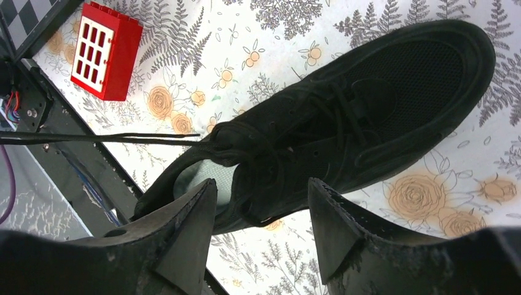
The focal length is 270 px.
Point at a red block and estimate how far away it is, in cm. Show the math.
Location: (111, 31)
Opposite edges: (76, 46), (134, 59)
Apparent span = sqrt((134 - 76)^2 + (59 - 46)^2) = 59 px
True span ≈ 6.9 cm
Depth = focal length * true span / apparent span = 270 * 6.9 / 59 = 31.6 cm
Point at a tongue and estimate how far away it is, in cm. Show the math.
Location: (373, 104)
Opposite edges: (371, 121), (376, 78)
Apparent span = sqrt((376 - 371)^2 + (121 - 78)^2) = 43 px
True span ≈ 2.6 cm
Depth = focal length * true span / apparent span = 270 * 2.6 / 43 = 16.3 cm
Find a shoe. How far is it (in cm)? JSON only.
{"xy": [348, 126], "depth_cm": 16.9}
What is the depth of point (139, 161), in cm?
35.0
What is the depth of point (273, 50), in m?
0.257
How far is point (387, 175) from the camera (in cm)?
19.7
